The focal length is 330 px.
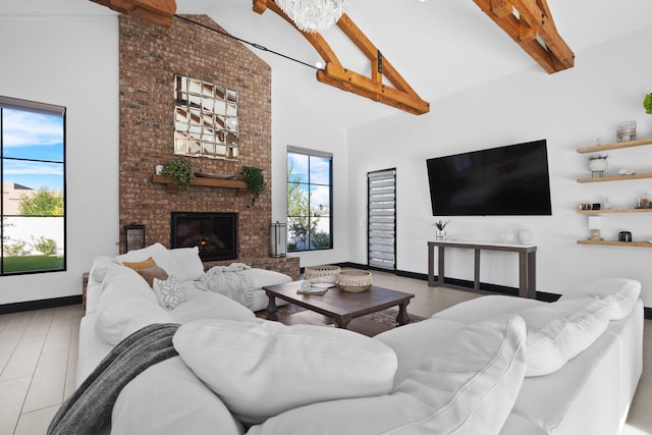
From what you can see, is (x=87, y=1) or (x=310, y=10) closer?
(x=310, y=10)

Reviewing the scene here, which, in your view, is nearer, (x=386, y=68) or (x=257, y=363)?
(x=257, y=363)

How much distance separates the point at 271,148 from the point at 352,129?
2048 millimetres

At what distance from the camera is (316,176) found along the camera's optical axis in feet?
23.3

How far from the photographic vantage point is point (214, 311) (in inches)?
100

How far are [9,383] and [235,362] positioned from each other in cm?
272

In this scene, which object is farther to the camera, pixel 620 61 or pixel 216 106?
pixel 216 106

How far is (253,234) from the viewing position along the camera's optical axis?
19.7ft

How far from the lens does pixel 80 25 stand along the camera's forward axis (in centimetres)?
443

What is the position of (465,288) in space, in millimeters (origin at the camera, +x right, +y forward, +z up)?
(2178, 5117, -1117)

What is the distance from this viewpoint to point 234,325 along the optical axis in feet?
2.73

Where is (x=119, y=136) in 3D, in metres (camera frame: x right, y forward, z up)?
(-2.98, 4.73, 1.18)

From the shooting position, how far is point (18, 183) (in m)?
11.2

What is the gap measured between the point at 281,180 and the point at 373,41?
2944 millimetres

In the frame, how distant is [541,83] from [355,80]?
8.39ft

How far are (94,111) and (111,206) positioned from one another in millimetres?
1325

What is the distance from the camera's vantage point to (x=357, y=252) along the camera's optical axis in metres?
7.31

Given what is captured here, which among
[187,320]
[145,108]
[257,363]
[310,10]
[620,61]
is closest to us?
[257,363]

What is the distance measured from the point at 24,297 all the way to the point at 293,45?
5276 millimetres

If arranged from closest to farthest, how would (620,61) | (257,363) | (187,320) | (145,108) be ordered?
(257,363) → (187,320) → (620,61) → (145,108)

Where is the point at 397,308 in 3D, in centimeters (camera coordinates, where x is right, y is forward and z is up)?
(90, 409, -114)

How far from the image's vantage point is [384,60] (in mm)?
5316

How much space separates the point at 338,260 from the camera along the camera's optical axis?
7328 millimetres
